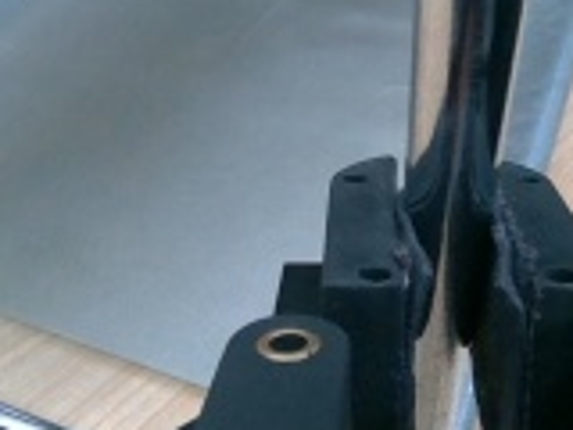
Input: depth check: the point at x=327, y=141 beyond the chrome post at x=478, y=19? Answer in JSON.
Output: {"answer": true}
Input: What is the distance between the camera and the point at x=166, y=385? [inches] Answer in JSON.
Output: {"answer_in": 8.3}
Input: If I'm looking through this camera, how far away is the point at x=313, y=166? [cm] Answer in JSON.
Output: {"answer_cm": 26.8}
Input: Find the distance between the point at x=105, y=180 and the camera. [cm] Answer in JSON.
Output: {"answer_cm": 26.7}
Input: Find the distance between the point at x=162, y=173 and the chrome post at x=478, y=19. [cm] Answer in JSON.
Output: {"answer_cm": 20.4}
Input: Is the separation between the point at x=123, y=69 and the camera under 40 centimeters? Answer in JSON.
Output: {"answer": true}
